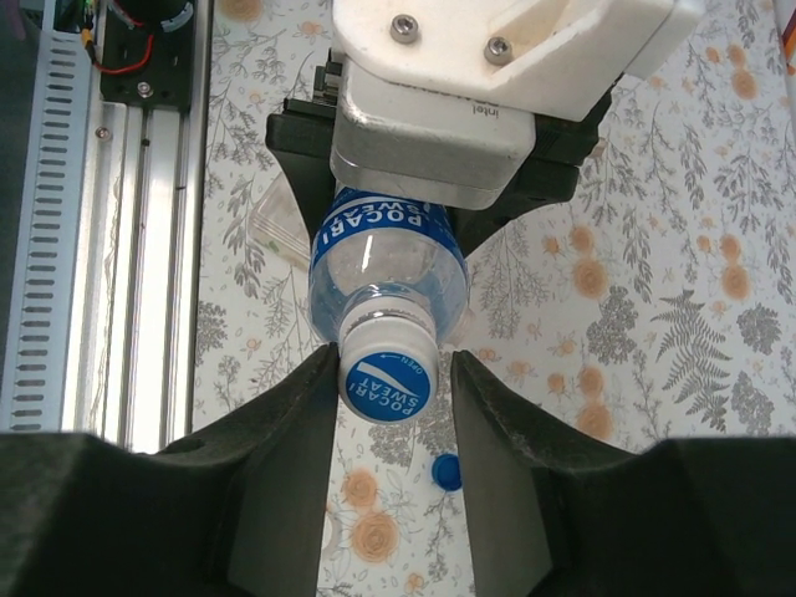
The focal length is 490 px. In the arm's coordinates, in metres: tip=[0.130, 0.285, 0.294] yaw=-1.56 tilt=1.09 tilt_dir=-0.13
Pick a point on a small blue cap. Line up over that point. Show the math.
Small blue cap: at (445, 470)
Where the gripper would land: (394, 359)
Offset right in the picture ≈ 0.122 m
Offset up in the picture ≈ -0.075 m
Picture right, in the arm's axes = (cos(yaw), sin(yaw)) = (cos(-1.56), sin(-1.56)) = (0.011, -1.000)
Picture up, in the arm's axes = (-sin(yaw), cos(yaw)) = (1.000, 0.011)
Move = offset right × picture right + offset up × picture up = 0.122 × (0.011, -1.000) + (-0.075) × (1.000, 0.011) = (-0.074, -0.123) m
Target = tip + move = (0.130, 0.285) + (-0.074, -0.123) = (0.056, 0.162) m
Distance to move = √((-0.074)² + (-0.123)²) = 0.144 m
Lined up before moving (within 0.02 m)? 0.144 ≥ 0.02, so no
